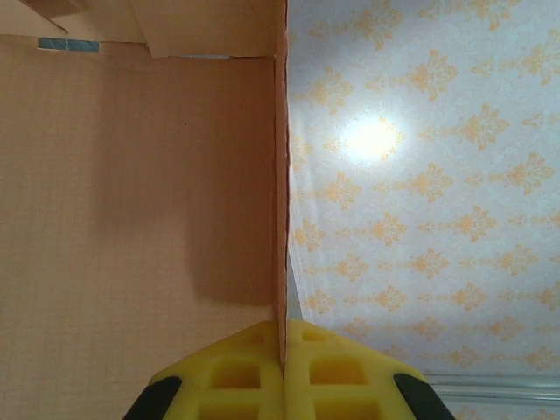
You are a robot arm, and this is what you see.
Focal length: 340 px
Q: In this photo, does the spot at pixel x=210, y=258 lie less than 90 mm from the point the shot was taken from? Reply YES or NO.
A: NO
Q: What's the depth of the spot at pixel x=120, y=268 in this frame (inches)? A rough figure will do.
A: 5 in
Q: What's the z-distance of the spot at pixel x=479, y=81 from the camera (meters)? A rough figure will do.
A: 0.41 m
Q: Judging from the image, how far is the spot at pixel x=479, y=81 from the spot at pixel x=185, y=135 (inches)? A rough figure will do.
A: 16 in
